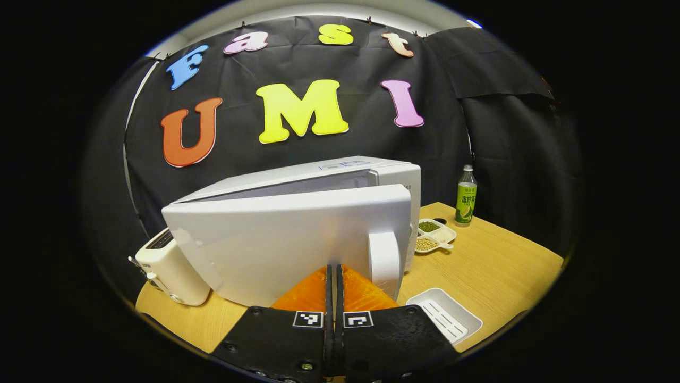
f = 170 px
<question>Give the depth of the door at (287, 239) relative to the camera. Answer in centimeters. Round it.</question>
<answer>14 cm</answer>
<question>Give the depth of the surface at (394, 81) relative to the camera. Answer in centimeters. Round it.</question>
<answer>61 cm</answer>
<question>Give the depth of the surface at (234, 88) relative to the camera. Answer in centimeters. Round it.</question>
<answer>45 cm</answer>
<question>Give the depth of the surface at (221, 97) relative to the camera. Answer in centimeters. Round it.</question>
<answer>44 cm</answer>
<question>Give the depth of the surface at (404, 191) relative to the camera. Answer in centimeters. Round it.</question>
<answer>13 cm</answer>
